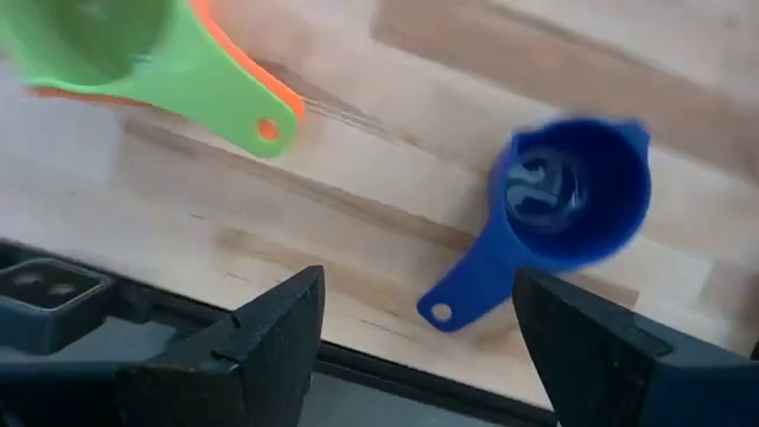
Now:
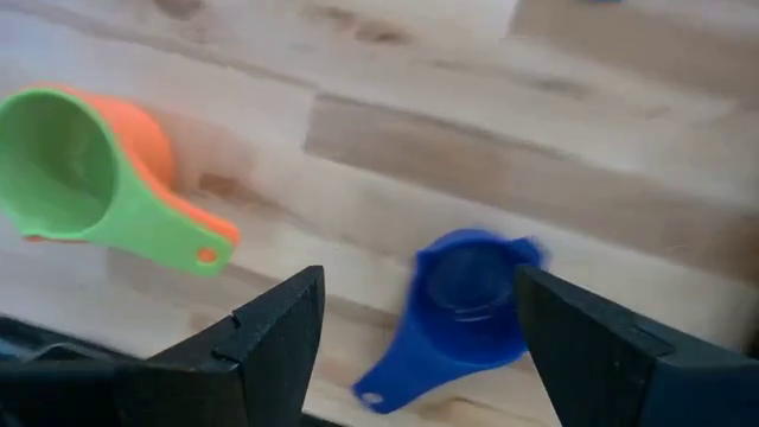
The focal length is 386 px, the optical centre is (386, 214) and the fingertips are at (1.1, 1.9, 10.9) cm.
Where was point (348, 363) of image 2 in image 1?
[402, 285]
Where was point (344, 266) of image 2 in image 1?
[404, 171]
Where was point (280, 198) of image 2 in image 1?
[336, 90]
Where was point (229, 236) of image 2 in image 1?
[297, 110]
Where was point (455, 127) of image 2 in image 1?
[538, 24]
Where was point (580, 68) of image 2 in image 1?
out of view
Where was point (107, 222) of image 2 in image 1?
[153, 71]
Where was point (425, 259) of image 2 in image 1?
[520, 142]
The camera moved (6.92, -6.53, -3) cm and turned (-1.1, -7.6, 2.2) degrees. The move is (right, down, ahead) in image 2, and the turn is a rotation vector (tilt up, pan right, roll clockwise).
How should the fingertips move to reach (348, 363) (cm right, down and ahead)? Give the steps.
Match in image 1: (402, 285)
Lens distortion: small
Corrected for the turn = (402, 285) rotated by (1.1, 7.6, -2.2) degrees = (456, 277)
Shift in x = 456 − 348 = 108 px
Pixels from centre = 456 − 386 = 70 px
Depth = (focal length × move right − pixels from centre × move ahead) / shift = (386 × 6.92 − 70 × (-3)) / 108 = (2671.12 − (-210)) / 108 = 2881.12 / 108 = 26.7 cm
Right of the camera = (x − centre x) × depth / focal length = (348 − 386) × 26.7 / 386 = -2.6 cm
Down from the camera = (y − centre y) × depth / focal length = (363 − 214) × 26.7 / 386 = 10.3 cm
From the fingertips = (right, down, depth) − fingertips = (-2.6, 10.3, 26.7) − (1.1, 1.9, 10.9) = (-3.7, 8.4, 15.8) cm
Is that point where the fingertips would close? no
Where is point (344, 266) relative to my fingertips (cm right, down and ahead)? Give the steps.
Match in image 1: (404, 171)
Lens distortion: small
Corrected for the turn = (404, 171) rotated by (1.1, 7.6, -2.2) degrees = (454, 161)
Shift in x = 454 − 344 = 110 px
Pixels from centre = 454 − 386 = 68 px
Depth = (focal length × move right − pixels from centre × move ahead) / shift = (386 × 6.92 − 68 × (-3)) / 110 = (2671.12 − (-204)) / 110 = 2875.12 / 110 = 26.1 cm
Right of the camera = (x − centre x) × depth / focal length = (344 − 386) × 26.1 / 386 = -2.8 cm
Down from the camera = (y − centre y) × depth / focal length = (266 − 214) × 26.1 / 386 = 3.5 cm
From the fingertips = (right, down, depth) − fingertips = (-2.8, 3.5, 26.1) − (1.1, 1.9, 10.9) = (-3.9, 1.6, 15.2) cm
Is that point where the fingertips would close? no
